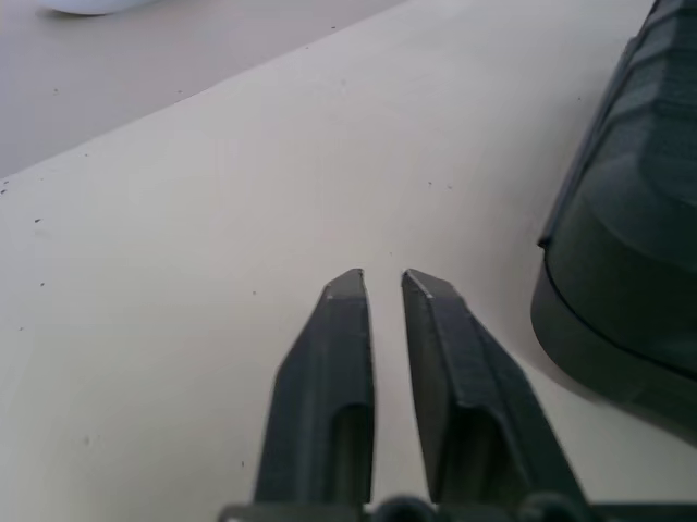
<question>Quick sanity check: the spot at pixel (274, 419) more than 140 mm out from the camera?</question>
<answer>no</answer>
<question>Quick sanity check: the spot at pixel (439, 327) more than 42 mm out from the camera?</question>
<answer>yes</answer>
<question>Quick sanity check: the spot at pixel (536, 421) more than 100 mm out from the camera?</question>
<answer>no</answer>
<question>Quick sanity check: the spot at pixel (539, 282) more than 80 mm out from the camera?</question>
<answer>yes</answer>
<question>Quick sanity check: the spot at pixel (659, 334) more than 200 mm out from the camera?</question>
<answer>no</answer>
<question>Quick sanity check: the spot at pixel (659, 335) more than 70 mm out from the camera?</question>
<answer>yes</answer>
